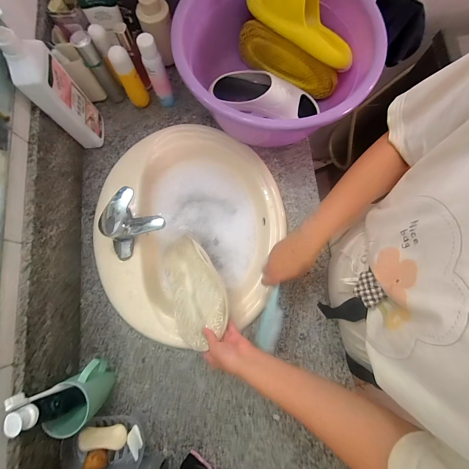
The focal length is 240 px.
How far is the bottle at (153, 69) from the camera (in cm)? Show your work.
Edges: (141, 33), (170, 105)
Real span across the view ≈ 18.7 cm
Span in pixels = sqrt((170 - 141)^2 + (105 - 33)^2) = 78 px
Distance from the camera = focal length * real span / span in pixels = 240 * 18.7 / 78 = 57.5 cm
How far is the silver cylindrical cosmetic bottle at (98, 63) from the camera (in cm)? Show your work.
Edges: (74, 31), (122, 101)
Real span across the view ≈ 20.4 cm
Span in pixels = sqrt((122 - 74)^2 + (101 - 31)^2) = 85 px
Distance from the camera = focal length * real span / span in pixels = 240 * 20.4 / 85 = 57.6 cm
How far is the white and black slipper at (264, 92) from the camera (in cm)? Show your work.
Edges: (214, 80), (319, 111)
Real span across the view ≈ 26.9 cm
Span in pixels = sqrt((319 - 214)^2 + (111 - 80)^2) = 109 px
Distance from the camera = focal length * real span / span in pixels = 240 * 26.9 / 109 = 59.2 cm
